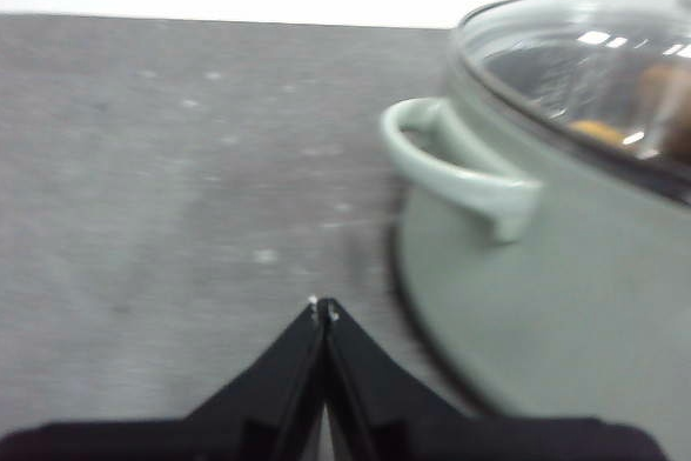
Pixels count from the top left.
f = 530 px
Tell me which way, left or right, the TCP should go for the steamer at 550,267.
right
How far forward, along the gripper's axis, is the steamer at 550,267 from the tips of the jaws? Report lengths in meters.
around 0.051 meters
